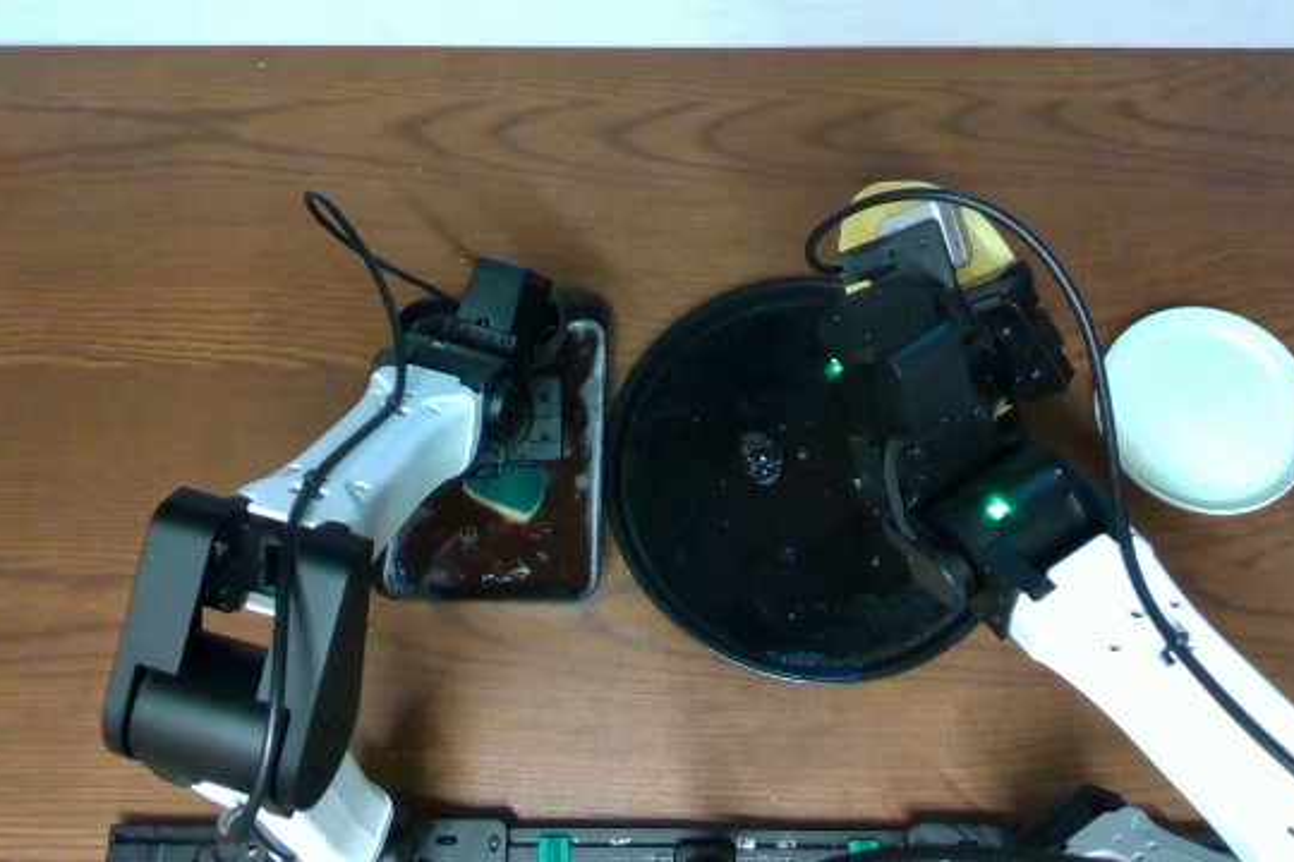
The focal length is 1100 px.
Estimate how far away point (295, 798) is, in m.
0.463
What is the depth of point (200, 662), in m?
0.475
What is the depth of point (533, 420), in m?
0.834
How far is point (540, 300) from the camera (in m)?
0.749
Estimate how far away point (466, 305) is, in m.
0.719
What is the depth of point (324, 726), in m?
0.476
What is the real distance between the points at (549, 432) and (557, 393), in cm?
3.0
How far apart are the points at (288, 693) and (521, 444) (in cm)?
39.2
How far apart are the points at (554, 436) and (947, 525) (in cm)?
38.1
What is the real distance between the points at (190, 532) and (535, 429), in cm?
38.9
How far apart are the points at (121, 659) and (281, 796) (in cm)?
9.0
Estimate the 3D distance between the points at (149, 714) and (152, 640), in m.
0.032
